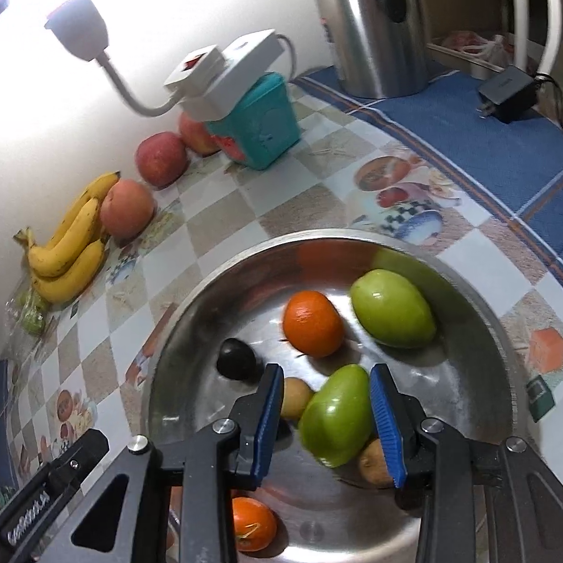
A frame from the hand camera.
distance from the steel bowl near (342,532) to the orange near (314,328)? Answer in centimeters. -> about 12.9 centimeters
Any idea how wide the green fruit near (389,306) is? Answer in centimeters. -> about 3.6 centimeters
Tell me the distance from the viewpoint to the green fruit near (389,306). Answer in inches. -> about 5.9 inches
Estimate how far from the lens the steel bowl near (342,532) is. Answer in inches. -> about 5.2 inches
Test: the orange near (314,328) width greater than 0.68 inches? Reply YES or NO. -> YES
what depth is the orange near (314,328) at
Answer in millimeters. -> about 158 millimeters
